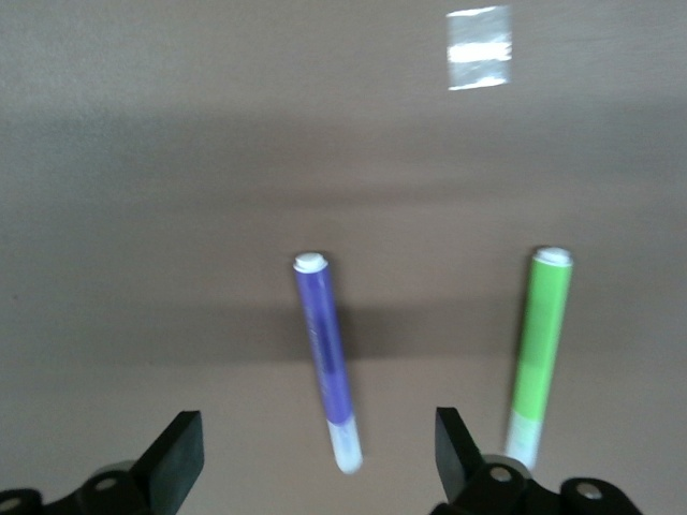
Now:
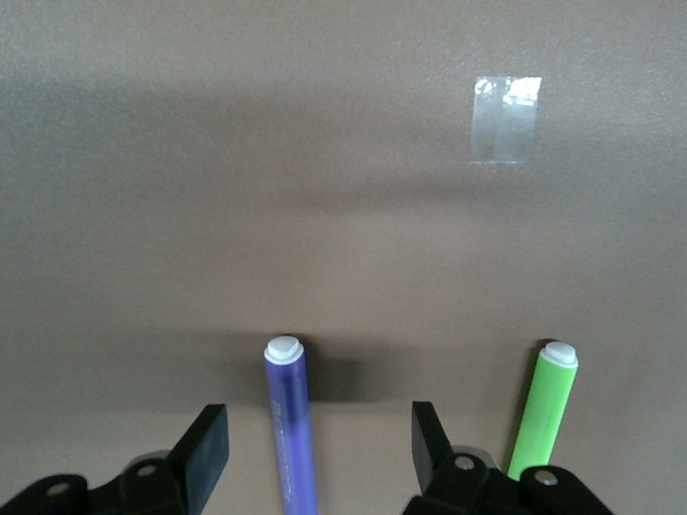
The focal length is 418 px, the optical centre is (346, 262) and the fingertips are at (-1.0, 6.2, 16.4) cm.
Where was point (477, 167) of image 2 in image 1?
[460, 93]
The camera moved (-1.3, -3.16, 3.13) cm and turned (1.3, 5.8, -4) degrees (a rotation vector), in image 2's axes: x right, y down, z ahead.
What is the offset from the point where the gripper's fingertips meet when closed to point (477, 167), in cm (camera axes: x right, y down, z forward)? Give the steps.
In image 1: (460, 93)
Lens distortion: small
Corrected for the turn = (460, 93) rotated by (-1.3, -5.8, 4) degrees = (426, 114)
Disparity in y = 114 - 167 = -53 px
Pixels from centre = 114 - 262 = -148 px
Depth = (focal length * move down - pixels from centre * move ahead) / disparity = (418 * (-3.16) - (-148) * 3.13) / (-53) = (-1320.88 - (-463.24)) / (-53) = -857.64 / (-53) = 16.2 cm
Right of the camera = (x - centre x) * depth / focal length = (477 - 346) * 16.2 / 418 = 5.1 cm
Down from the camera = (y - centre y) * depth / focal length = (167 - 262) * 16.2 / 418 = -3.7 cm
Offset = (right, down, depth) - fingertips = (5.1, -3.7, 16.2) - (-1.0, 6.2, 16.4) = (6.1, -9.9, -0.2) cm
Is that point where the fingertips would close? no
